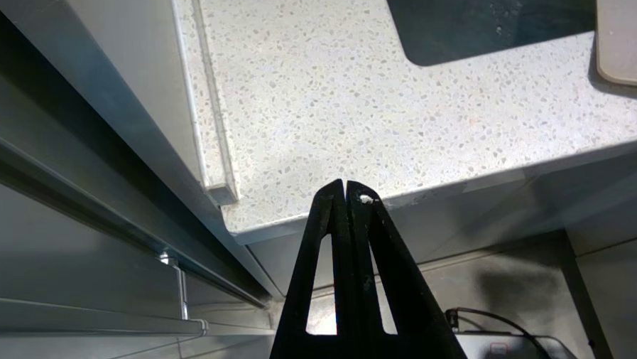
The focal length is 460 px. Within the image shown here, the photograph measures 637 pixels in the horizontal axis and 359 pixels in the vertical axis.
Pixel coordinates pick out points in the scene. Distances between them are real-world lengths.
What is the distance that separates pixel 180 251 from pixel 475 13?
1.796ft

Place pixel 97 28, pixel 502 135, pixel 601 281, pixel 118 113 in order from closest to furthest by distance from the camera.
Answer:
pixel 97 28 < pixel 118 113 < pixel 502 135 < pixel 601 281

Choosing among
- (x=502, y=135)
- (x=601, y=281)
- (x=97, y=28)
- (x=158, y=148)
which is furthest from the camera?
(x=601, y=281)

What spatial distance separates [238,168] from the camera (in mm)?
351

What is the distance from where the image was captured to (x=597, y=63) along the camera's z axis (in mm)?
381

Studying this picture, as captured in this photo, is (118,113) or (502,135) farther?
(502,135)

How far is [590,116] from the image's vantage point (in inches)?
14.51

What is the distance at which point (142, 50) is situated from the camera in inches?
8.30

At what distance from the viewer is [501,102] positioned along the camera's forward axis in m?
0.371

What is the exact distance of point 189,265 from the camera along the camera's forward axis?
1.279 feet

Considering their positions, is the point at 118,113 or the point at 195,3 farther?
the point at 195,3

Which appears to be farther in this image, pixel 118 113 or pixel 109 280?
pixel 109 280

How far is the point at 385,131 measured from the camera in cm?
36.2

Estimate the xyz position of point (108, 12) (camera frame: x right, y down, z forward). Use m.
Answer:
(-0.076, -0.060, 0.170)

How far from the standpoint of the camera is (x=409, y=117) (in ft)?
1.200

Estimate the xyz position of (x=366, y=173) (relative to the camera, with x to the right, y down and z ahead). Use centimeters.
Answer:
(3.7, -0.4, 35.1)

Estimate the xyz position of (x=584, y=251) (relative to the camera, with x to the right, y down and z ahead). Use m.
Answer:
(0.612, 0.166, 1.051)

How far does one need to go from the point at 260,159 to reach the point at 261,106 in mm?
44

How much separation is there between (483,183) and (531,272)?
978 mm

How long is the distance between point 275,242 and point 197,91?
0.134 metres

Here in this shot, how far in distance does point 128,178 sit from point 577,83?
346mm

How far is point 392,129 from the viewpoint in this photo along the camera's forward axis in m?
0.362

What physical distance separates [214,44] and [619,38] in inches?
13.13
